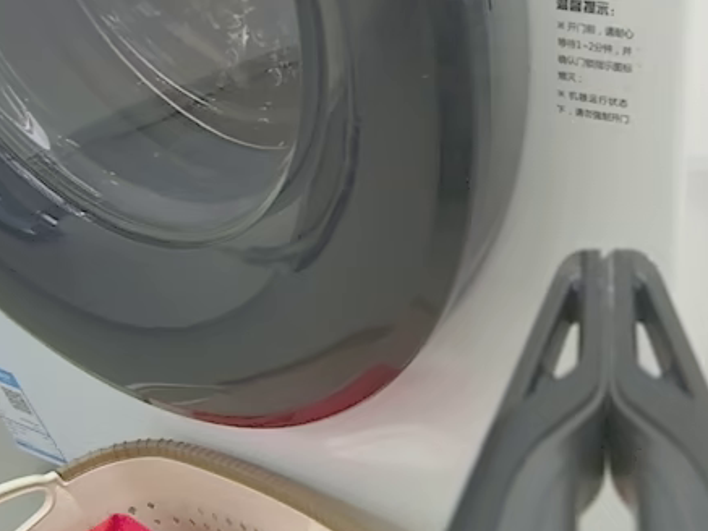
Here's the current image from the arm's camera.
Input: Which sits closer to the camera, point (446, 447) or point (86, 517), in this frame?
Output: point (446, 447)
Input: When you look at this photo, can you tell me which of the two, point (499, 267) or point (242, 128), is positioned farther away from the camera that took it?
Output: point (242, 128)
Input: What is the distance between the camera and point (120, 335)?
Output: 50.1cm
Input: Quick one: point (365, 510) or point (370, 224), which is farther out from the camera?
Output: point (365, 510)
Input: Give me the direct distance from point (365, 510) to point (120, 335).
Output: 18.0cm
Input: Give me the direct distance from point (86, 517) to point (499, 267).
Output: 37.8cm
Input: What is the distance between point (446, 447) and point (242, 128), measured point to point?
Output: 21.2cm
